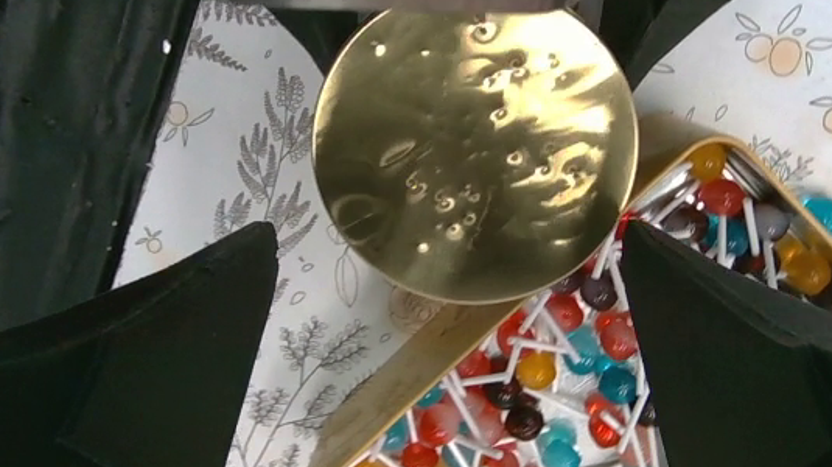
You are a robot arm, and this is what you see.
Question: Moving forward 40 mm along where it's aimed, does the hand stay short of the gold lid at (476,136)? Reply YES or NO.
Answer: NO

